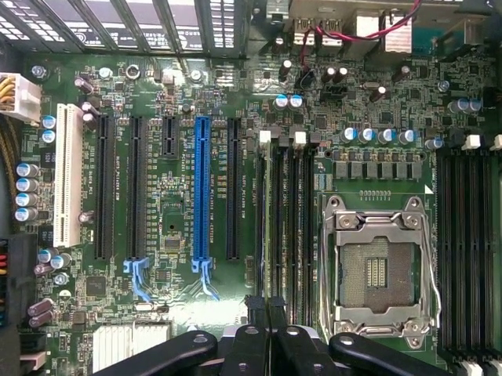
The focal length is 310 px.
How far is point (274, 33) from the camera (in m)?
0.198
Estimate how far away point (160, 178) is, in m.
0.200
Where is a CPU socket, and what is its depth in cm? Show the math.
Pixel: (377, 278)
Opposite edges: (378, 336), (381, 211)
Size in the image = √((381 - 378)² + (336 - 211)²) = 125 px
Physical size ≈ 8.3 cm
Depth = focal length × physical size / size in the image = 310 × 8.3 / 125 = 20.6 cm
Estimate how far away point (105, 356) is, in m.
0.186
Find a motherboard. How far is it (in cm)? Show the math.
Pixel: (199, 186)
Opposite edges: (16, 215), (496, 211)
Size in the image = √((496 - 16)² + (215 - 211)²) = 480 px
Physical size ≈ 31.4 cm
Depth = focal length × physical size / size in the image = 310 × 31.4 / 480 = 20.3 cm
